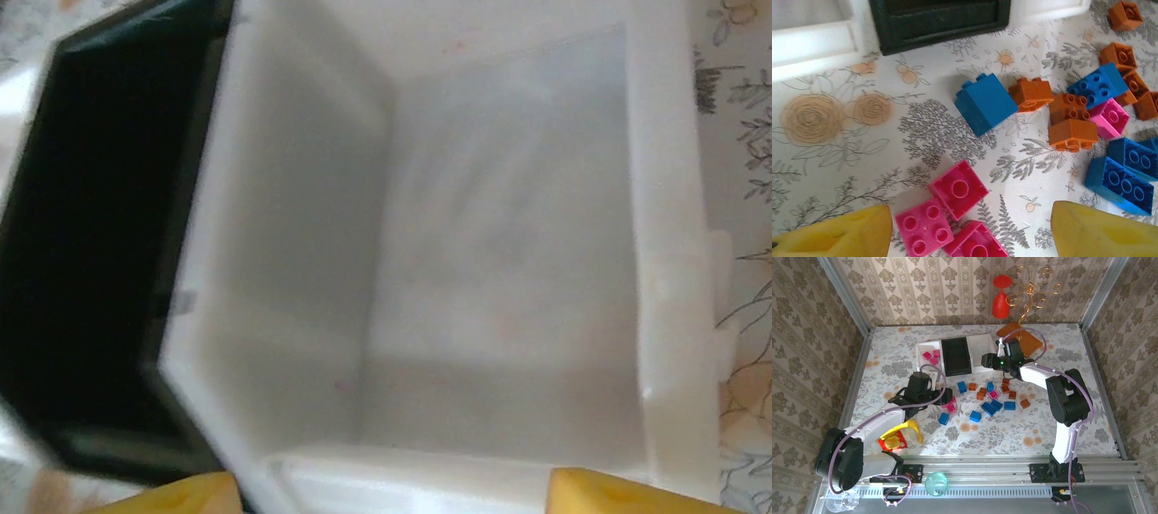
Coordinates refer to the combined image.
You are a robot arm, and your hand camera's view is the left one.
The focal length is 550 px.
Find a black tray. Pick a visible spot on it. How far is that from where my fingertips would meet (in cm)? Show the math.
Where the fingertips would meet: at (393, 497), depth ≈ 9.3 cm
Black tray: at (89, 233), depth ≈ 23.7 cm
Forward = object depth - fingertip depth = 23.7 - 9.3 = 14.4 cm
Right of the fingertips ≈ -13.1 cm
Down from the fingertips ≈ -6.0 cm
Total distance = √(forward² + right² + down²) = √(14.4² + (-13.1)² + (-6.0)²) = 20.4 cm
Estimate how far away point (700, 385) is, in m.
0.09
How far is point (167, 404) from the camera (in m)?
0.15
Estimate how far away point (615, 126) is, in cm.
17.6
